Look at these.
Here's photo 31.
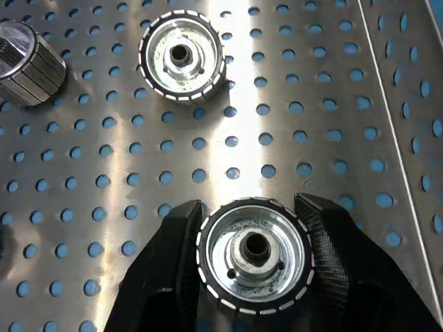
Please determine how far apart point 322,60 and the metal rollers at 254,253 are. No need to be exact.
~104 mm.

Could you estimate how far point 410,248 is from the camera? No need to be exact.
~112 mm.

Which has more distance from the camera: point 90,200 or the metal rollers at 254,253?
Point 90,200.

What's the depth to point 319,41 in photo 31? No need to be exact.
~147 mm.

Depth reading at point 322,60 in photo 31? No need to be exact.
~144 mm.

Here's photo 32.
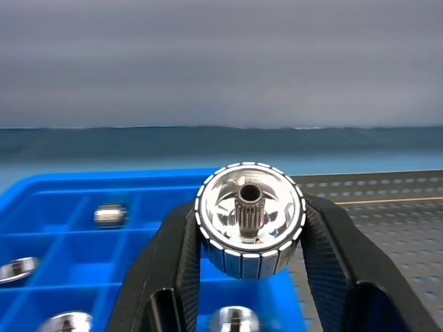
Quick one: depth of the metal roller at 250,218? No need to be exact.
~81 mm.

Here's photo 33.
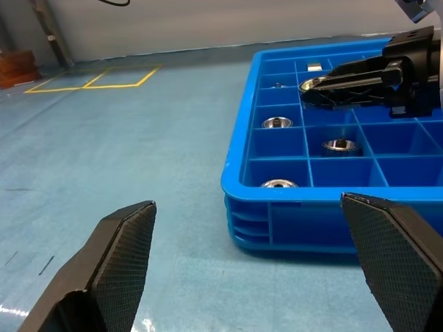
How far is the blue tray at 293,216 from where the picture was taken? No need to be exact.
~185 mm.

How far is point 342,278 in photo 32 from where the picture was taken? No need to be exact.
~62 mm.

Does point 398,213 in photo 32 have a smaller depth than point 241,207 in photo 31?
No.

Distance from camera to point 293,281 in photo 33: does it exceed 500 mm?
No.

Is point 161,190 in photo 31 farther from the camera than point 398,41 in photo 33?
No.

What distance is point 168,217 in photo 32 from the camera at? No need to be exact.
~83 mm.

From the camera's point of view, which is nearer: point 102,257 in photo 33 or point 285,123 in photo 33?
Point 102,257 in photo 33.

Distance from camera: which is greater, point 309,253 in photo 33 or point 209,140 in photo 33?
Point 209,140 in photo 33.

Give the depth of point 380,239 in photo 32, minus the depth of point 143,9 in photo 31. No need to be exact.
129 mm.

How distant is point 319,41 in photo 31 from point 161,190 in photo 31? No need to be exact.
~109 mm.

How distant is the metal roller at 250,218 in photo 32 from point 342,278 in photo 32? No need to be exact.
~28 mm.

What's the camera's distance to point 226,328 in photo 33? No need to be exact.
~176 mm.

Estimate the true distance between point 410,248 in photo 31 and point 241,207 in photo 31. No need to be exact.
~72 mm.

